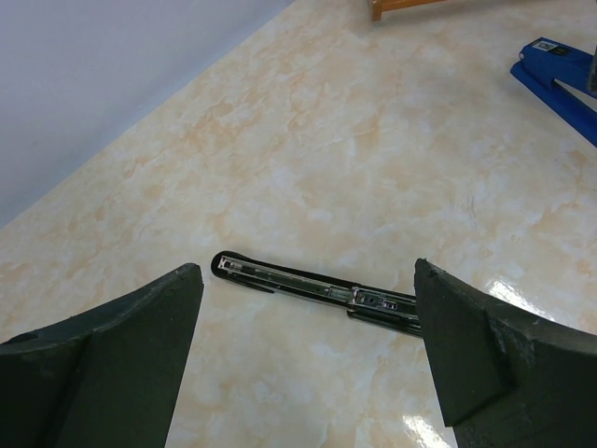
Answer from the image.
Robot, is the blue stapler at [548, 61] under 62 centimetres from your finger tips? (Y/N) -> Y
